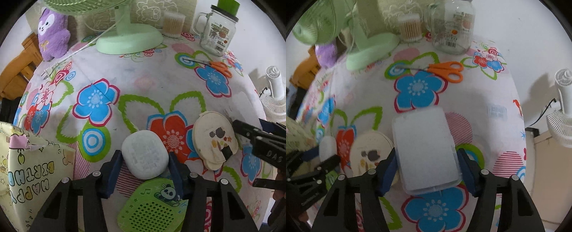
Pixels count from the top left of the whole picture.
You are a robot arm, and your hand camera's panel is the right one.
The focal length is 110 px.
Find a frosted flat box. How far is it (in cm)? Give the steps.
Position in the image: (426, 151)
Opposite edges: (396, 157), (454, 144)
Apparent span = √((454 − 396)² + (157 − 144)²) = 59 px
Actual span ≈ 5.7 cm
Depth = focal length × actual span ÷ apparent span = 110 × 5.7 ÷ 59 = 10.6 cm
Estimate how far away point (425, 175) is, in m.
0.09
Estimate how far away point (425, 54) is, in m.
0.20
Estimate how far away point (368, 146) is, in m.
0.13
